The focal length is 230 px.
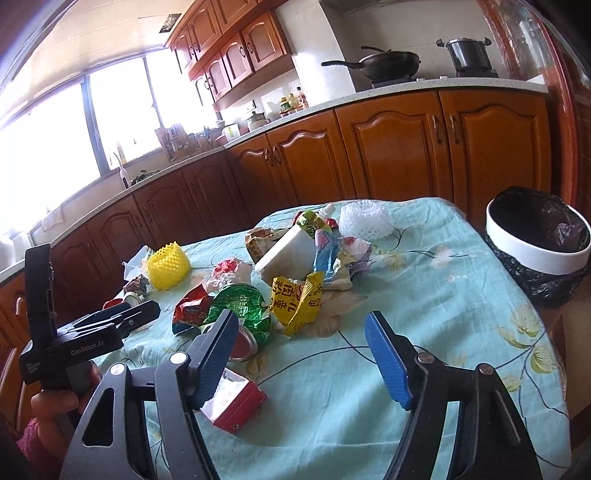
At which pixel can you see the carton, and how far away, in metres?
(236, 406), 0.142 metres

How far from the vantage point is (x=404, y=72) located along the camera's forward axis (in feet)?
2.348

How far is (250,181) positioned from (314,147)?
1.897 feet

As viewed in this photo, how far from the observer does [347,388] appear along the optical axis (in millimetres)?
153

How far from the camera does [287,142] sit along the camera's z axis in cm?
109.7

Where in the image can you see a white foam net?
[364, 220]

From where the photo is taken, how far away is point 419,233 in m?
0.316

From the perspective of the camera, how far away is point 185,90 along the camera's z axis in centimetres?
161.7

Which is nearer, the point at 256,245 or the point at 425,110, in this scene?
the point at 256,245

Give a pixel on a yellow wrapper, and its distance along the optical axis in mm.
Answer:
[296, 299], 219 mm

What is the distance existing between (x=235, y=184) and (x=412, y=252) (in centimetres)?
149.5

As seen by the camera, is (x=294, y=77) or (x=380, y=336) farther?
(x=294, y=77)

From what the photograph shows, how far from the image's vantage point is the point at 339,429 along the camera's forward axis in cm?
11.7

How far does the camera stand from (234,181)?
1533 millimetres

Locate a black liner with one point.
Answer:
(536, 236)

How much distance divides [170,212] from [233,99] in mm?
1295

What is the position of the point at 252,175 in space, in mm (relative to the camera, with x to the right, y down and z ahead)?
(-315, -513, 1405)

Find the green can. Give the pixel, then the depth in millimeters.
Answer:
(240, 303), 251 millimeters

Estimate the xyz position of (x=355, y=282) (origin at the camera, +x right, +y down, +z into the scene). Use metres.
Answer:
(0.066, 0.034, 0.268)

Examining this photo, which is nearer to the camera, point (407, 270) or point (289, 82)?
point (407, 270)

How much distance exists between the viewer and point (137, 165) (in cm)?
131.1

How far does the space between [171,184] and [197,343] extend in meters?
1.434
